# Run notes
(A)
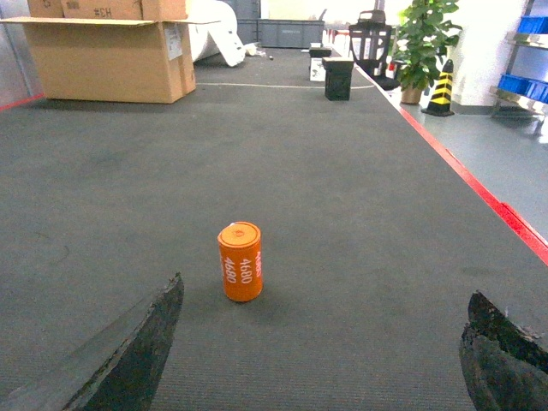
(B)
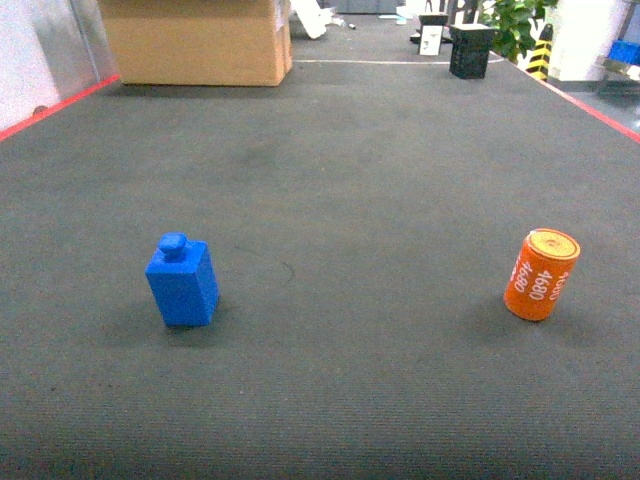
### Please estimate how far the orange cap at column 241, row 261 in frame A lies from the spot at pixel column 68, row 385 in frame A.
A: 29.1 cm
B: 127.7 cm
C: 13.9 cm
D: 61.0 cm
A

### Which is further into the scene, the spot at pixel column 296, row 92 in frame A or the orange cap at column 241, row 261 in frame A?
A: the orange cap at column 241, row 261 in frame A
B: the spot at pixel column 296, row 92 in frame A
B

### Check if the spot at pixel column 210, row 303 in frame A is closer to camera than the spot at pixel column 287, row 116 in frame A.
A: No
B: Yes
B

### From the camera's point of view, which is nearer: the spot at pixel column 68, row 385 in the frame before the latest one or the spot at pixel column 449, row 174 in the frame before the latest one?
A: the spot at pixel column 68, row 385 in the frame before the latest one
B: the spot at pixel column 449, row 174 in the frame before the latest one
A

